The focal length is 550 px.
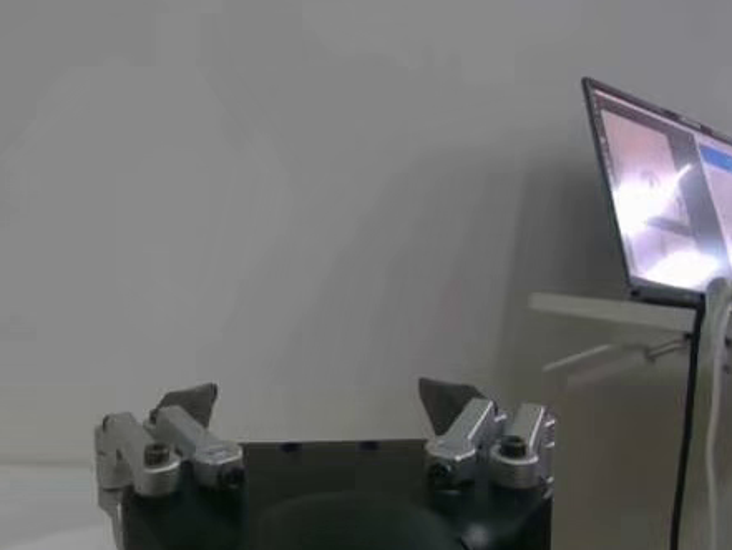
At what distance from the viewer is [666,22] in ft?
2.51

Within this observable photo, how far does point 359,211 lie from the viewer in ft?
1.93

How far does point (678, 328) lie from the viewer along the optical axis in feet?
1.47

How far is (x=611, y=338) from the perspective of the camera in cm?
56.9

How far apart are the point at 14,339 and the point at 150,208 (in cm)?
16.7

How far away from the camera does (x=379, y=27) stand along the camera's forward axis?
0.59m

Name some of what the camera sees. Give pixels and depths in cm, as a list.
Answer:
- laptop (701, 193): 68.4 cm

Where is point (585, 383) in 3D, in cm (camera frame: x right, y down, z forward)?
(21.2, 10.5, 56.2)

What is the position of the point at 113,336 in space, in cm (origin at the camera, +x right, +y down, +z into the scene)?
(-23.5, 5.7, 49.0)

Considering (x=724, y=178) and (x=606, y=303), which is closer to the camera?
(x=606, y=303)

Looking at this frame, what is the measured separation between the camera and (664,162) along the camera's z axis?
2.175ft

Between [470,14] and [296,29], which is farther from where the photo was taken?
[470,14]

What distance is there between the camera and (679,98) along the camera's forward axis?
30.99 inches

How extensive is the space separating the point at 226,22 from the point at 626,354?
49.0 cm

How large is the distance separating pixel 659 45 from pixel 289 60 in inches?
20.32

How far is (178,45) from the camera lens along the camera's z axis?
49.8 centimetres

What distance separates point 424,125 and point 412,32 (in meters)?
0.10

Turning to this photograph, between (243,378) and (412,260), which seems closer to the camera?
(243,378)
